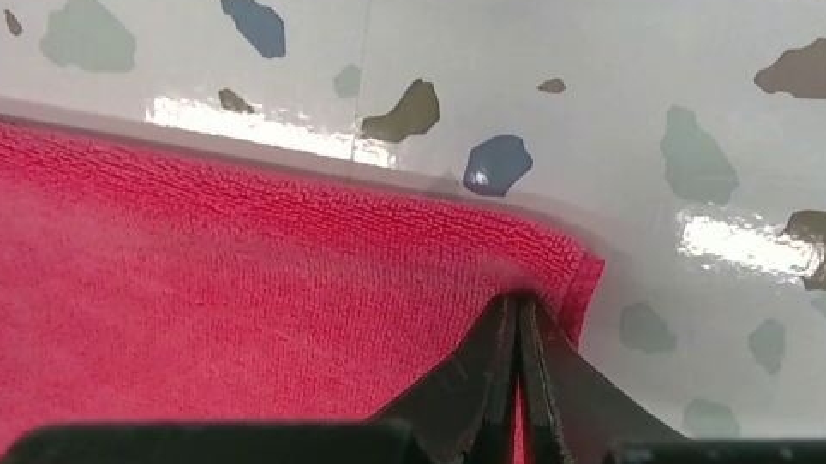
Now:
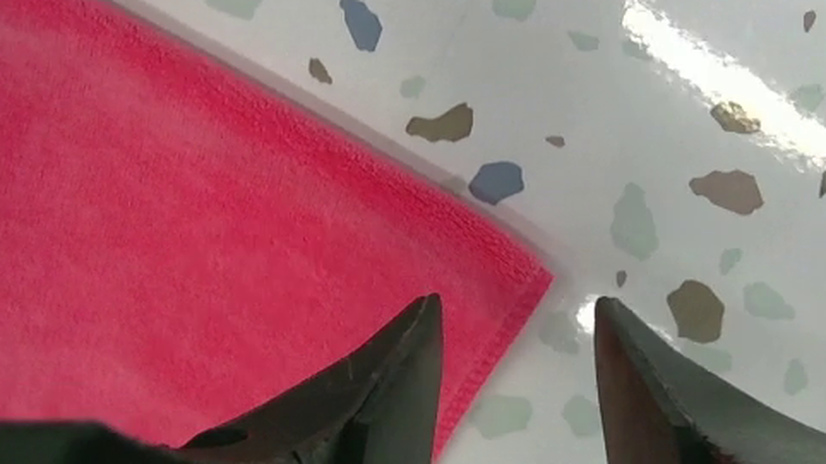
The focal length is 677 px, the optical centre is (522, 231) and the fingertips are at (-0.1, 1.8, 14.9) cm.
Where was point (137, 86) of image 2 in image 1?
[34, 202]
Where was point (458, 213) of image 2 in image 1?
[457, 220]
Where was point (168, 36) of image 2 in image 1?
[51, 130]
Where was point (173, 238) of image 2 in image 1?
[156, 357]
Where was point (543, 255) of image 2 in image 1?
[586, 237]
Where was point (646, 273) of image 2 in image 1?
[733, 220]
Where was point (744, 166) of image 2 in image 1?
out of view
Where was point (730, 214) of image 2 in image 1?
out of view
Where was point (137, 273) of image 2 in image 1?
[137, 405]
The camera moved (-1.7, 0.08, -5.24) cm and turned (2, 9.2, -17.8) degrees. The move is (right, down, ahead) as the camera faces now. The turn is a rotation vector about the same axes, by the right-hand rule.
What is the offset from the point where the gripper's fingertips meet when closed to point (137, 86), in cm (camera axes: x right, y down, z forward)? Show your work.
Match in image 1: (34, 202)
Lens distortion: small
With the camera's turn undone = (34, 202) rotated by (-2, -9.2, 17.8) degrees = (-114, 37)
Disparity in x = -114 - 137 = -251 px
Pixels from centre = -114 - 522 = -636 px
Depth = (focal length * move right - pixels from centre * move ahead) / disparity = (677 * (-1.7) - (-636) * (-5.24)) / (-251) = (-1150.9 - 3332.64) / (-251) = -4483.54 / (-251) = 17.9 cm
Right of the camera = (x - centre x) * depth / focal length = (137 - 522) * 17.9 / 677 = -10.2 cm
Down from the camera = (y - centre y) * depth / focal length = (86 - 231) * 17.9 / 677 = -3.8 cm
From the fingertips = (right, down, depth) - fingertips = (-10.2, -3.8, 17.9) - (-0.1, 1.8, 14.9) = (-10.1, -5.6, 3.0) cm
Between the fingers? no
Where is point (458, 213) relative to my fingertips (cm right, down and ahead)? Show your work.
Match in image 1: (457, 220)
Lens distortion: small
With the camera's turn undone = (457, 220) rotated by (-2, -9.2, 17.8) degrees = (349, 206)
Disparity in x = 349 - 458 = -109 px
Pixels from centre = 349 - 522 = -173 px
Depth = (focal length * move right - pixels from centre * move ahead) / disparity = (677 * (-1.7) - (-173) * (-5.24)) / (-109) = (-1150.9 - 906.52) / (-109) = -2057.42 / (-109) = 18.9 cm
Right of the camera = (x - centre x) * depth / focal length = (458 - 522) * 18.9 / 677 = -1.8 cm
Down from the camera = (y - centre y) * depth / focal length = (213 - 231) * 18.9 / 677 = -0.5 cm
From the fingertips = (right, down, depth) - fingertips = (-1.8, -0.5, 18.9) - (-0.1, 1.8, 14.9) = (-1.7, -2.3, 4.0) cm
Between the fingers? no
